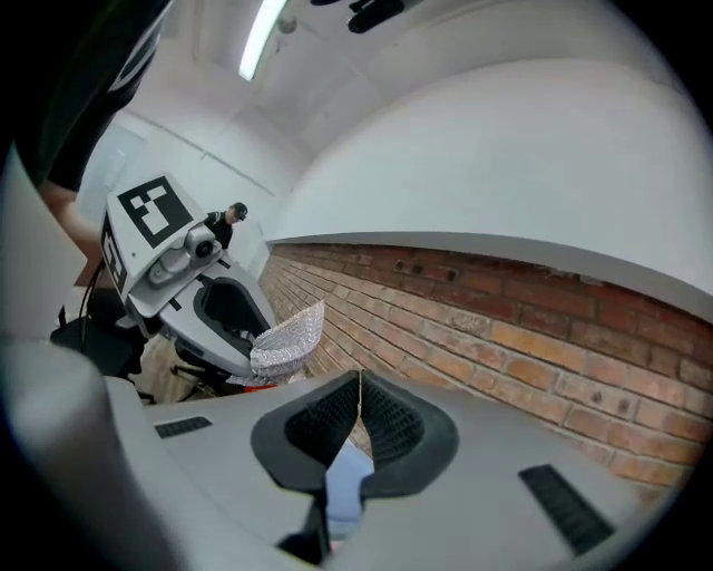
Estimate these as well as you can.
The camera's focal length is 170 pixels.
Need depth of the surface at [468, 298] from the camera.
About 40.4cm.
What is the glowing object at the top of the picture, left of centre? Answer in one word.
Light
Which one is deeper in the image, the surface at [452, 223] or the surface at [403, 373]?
The surface at [403, 373] is further away.
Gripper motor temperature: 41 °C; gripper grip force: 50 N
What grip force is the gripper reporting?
The gripper is reporting a grip force of 50 N.
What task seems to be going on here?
Handling bubble wrap with grippers
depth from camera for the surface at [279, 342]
It's about 13.1cm away.
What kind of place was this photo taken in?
It was taken in an indoor room with white upper walls and exposed brick below.
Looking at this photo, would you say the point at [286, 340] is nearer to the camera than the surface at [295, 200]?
Yes
